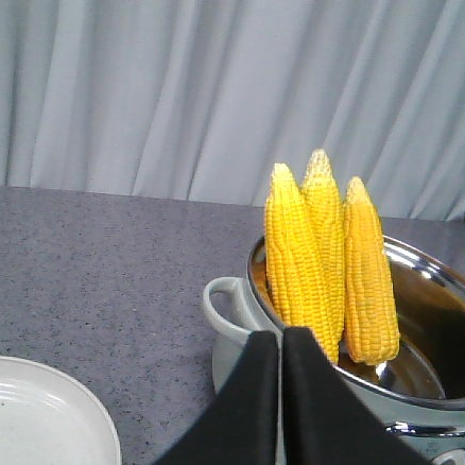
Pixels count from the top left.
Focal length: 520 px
gripper tip distance to the white plate at (36,445) (centimeters): 33.1
the pot at (463,333) forward separation from the gripper tips along the tool axis (centimeters): 31.4
axial distance tip to the corn cob at (373,334) (centimeters): 29.4
sideways offset of the corn cob at (373,334) from fingertips (centimeters; count right as positive): +8.8
L/R offset from the jaws to the pot at (463,333) (centimeters; count right as positive): +17.6
